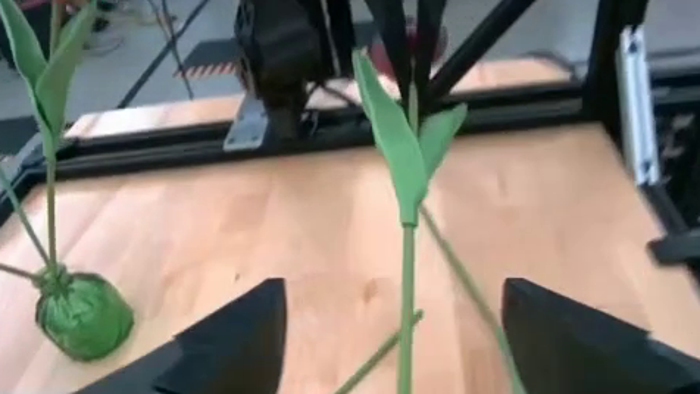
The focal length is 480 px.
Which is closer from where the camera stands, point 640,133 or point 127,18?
point 640,133

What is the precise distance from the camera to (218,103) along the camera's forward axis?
727 millimetres

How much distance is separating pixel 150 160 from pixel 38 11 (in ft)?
11.55

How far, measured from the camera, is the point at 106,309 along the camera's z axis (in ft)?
1.32

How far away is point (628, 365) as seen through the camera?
0.07 m

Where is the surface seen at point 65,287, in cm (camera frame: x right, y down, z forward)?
(-23.6, 7.5, 39.0)

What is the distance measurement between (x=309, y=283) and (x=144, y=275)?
0.18m

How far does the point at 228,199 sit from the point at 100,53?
359.0 cm

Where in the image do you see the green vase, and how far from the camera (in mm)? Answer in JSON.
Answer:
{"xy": [81, 316], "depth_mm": 389}

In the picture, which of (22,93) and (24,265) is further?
(22,93)

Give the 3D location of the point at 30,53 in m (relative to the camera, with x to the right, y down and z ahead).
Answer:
(-0.194, -0.087, 0.292)

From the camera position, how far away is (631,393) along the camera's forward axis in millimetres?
63

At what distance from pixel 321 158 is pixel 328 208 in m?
0.10

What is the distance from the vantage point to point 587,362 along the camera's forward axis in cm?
7.2

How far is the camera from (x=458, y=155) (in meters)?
0.55

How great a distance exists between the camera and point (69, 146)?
26.62 inches

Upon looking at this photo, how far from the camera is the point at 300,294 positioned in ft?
1.41

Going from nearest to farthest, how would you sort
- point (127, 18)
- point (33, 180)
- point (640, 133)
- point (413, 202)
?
point (413, 202)
point (640, 133)
point (33, 180)
point (127, 18)
